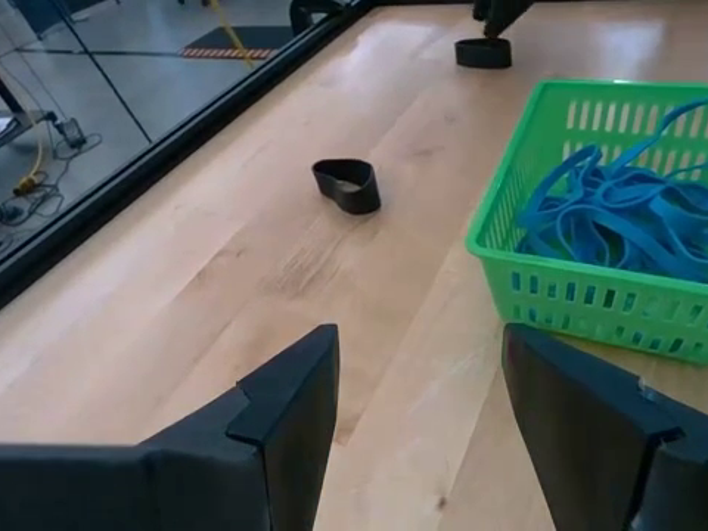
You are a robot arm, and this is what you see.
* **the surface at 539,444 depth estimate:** 9 centimeters
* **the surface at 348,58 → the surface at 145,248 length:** 31 centimeters
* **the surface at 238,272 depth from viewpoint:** 30 centimeters
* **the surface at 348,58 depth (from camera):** 51 centimeters
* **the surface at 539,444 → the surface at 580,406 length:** 2 centimeters
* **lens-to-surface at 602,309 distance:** 18 centimeters
